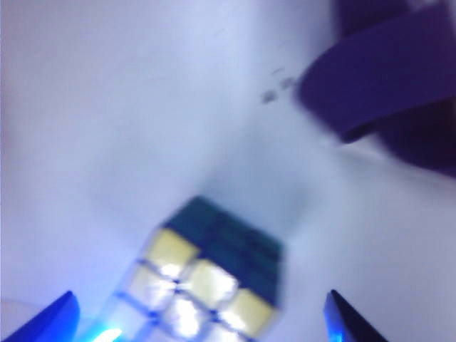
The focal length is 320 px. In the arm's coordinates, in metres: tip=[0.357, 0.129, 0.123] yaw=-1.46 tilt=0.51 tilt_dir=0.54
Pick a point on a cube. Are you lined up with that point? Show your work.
Cube: pixel (193, 286)
Spot straight below the gripper: (254, 221)
Error right in the image ≈ -0.016 m
Error up in the image ≈ -0.015 m
Image right, in the arm's axes = (cos(yaw), sin(yaw)) = (cos(-1.46), sin(-1.46)) = (0.111, -0.994)
Image up, in the arm's axes = (-sin(yaw), cos(yaw)) = (0.994, 0.111)
Move = error right × image right + error up × image up = -0.016 × (0.111, -0.994) + (-0.015) × (0.994, 0.111) = (-0.017, 0.014) m
New position = tip + move = (0.357, 0.129) + (-0.017, 0.014) = (0.340, 0.143) m
Distance to move = √((-0.017)² + 0.014²) = 0.022 m
Lined up (within 0.02 m)? 0.022 ≥ 0.02, so no
